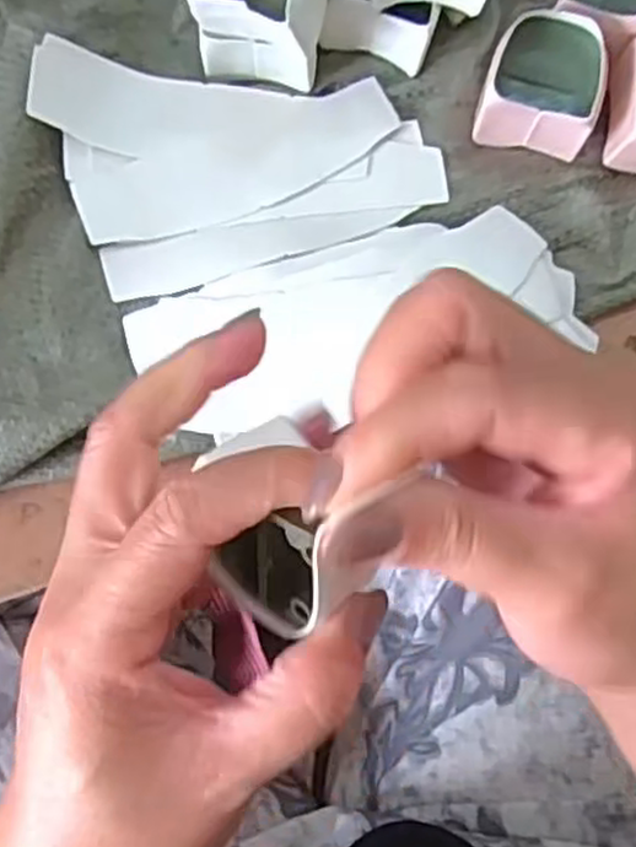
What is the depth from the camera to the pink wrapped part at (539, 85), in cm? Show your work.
Edges: (566, 10), (531, 151)
Physical size across the line of sight ≈ 5.9 cm
Size in pixels = √((566 − 531)² + (151 − 10)²) = 145 px
Focal length ≈ 850 px
Depth = focal length × physical size / size in pixels = 850 × 5.9 / 145 = 34.6 cm
